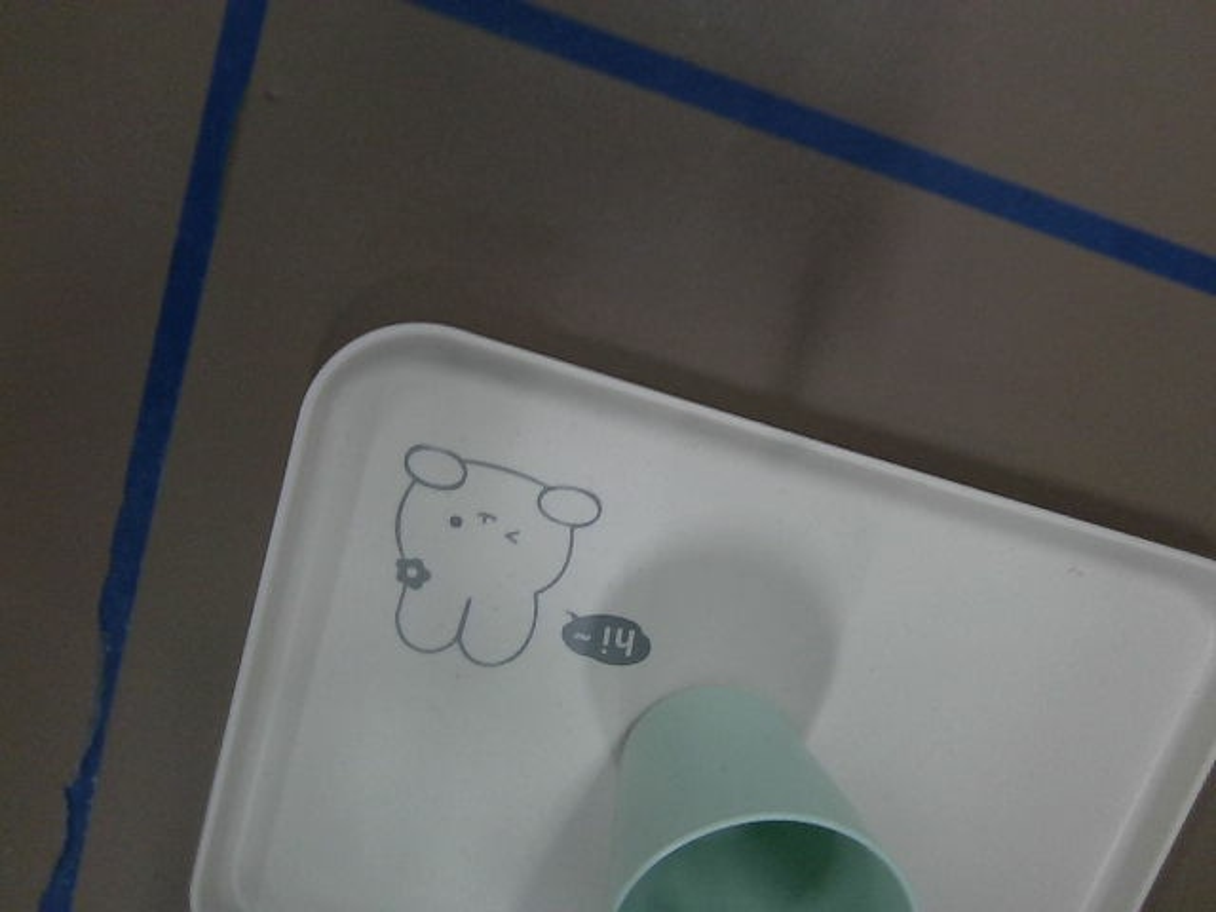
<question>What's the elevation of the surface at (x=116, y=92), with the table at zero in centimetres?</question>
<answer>It's 0 cm up.</answer>
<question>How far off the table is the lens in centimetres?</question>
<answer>The camera is at 26 cm.</answer>
